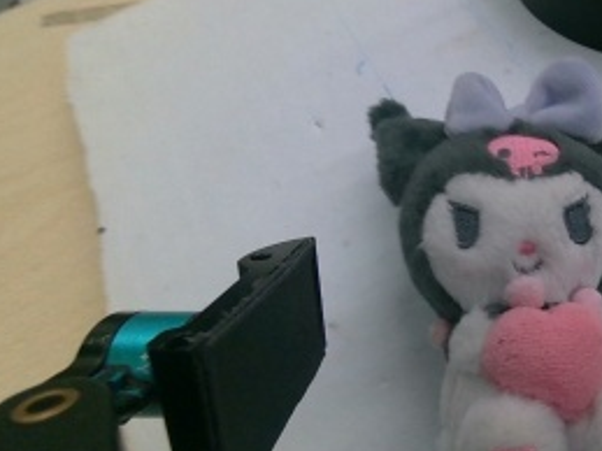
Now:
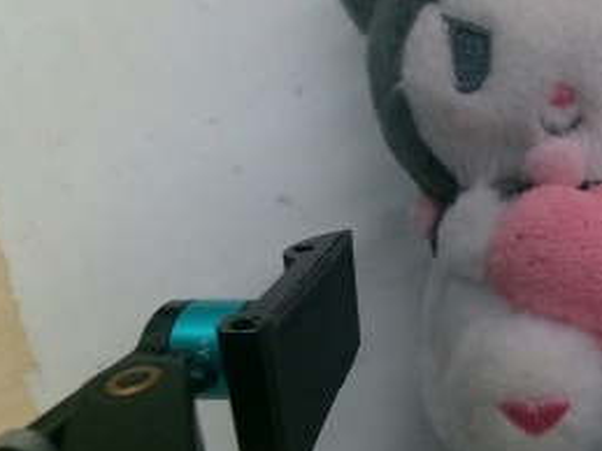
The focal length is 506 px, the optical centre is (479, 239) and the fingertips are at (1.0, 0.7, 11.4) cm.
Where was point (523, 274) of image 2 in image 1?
[503, 366]
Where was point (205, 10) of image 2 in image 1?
[278, 186]
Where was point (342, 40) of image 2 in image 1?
[378, 205]
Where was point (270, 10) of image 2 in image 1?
[325, 186]
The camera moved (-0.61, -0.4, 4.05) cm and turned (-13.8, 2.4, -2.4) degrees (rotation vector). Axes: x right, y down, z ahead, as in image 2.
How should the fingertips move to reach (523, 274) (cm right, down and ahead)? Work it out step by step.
Same point in image 1: (503, 366)
Lens distortion: small
Without the rotation = (503, 366) rotated by (13.8, -2.4, 2.4) degrees = (479, 242)
Disparity in x = 479 - 523 = -44 px
Pixels from centre = 479 - 479 = 0 px
Depth = (focal length * move right - pixels from centre * move ahead) / disparity = (506 * (-0.61) - 0 * 4.05) / (-44) = (-308.66 - 0) / (-44) = -308.66 / (-44) = 7.0 cm
Right of the camera = (x - centre x) * depth / focal length = (523 - 479) * 7.0 / 506 = 0.6 cm
Down from the camera = (y - centre y) * depth / focal length = (274 - 239) * 7.0 / 506 = 0.5 cm
From the fingertips = (right, down, depth) - fingertips = (0.6, 0.5, 7.0) - (1.0, 0.7, 11.4) = (-0.4, -0.2, -4.4) cm
Between the fingers? maybe
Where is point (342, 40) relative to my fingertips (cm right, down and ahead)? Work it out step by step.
Same point in image 1: (378, 205)
Lens distortion: small
Without the rotation = (378, 205) rotated by (13.8, -2.4, 2.4) degrees = (354, 72)
Disparity in y = 72 - 40 = 32 px
Pixels from centre = 72 - 239 = -167 px
Depth = (focal length * move down - pixels from centre * move ahead) / disparity = (506 * (-0.4) - (-167) * 4.05) / 32 = (-202.4 - (-676.35)) / 32 = 473.95 / 32 = 14.8 cm
Right of the camera = (x - centre x) * depth / focal length = (342 - 479) * 14.8 / 506 = -4.0 cm
Down from the camera = (y - centre y) * depth / focal length = (40 - 239) * 14.8 / 506 = -5.8 cm
From the fingertips = (right, down, depth) - fingertips = (-4.0, -5.8, 14.8) - (1.0, 0.7, 11.4) = (-5.0, -6.5, 3.4) cm
Between the fingers? no
